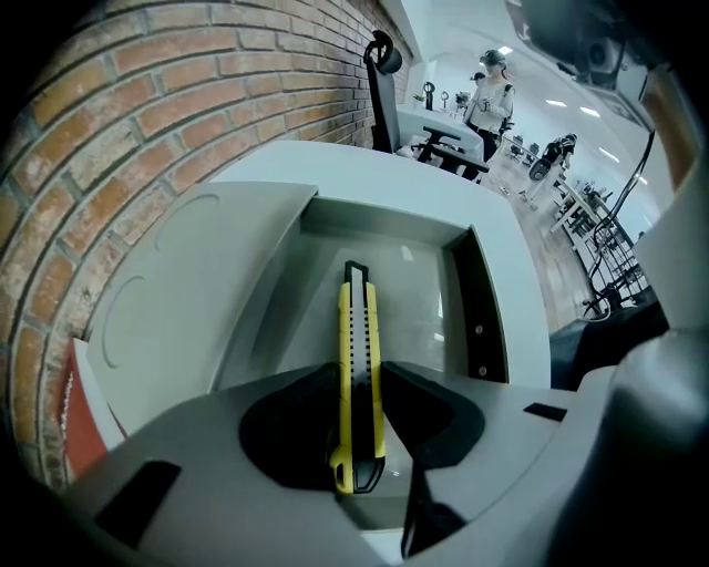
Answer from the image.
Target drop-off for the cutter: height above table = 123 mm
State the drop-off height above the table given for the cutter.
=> The drop-off height is 123 mm above the table.
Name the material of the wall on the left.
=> Brick
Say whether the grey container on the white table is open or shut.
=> The grey container is open.
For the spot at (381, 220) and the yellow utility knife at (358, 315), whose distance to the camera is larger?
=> The spot at (381, 220).
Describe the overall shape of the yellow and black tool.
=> Long, straight and narrow
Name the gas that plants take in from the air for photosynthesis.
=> Carbon dioxide
